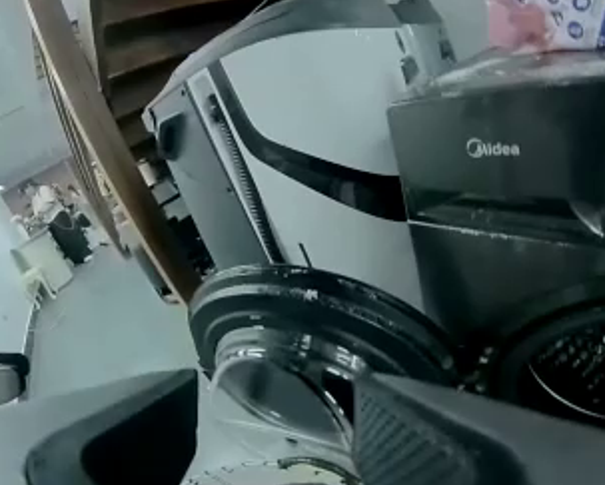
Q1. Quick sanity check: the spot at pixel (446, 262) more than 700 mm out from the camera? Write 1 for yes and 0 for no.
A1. 0

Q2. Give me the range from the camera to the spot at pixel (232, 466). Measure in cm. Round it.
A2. Approximately 43 cm

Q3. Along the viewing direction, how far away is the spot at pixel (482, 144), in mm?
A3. Approximately 233 mm

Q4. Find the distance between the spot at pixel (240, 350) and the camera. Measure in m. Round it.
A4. Approximately 0.41 m

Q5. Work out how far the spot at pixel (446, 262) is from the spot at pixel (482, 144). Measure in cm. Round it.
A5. Approximately 14 cm

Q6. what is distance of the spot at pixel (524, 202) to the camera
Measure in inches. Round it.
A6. Approximately 9 in

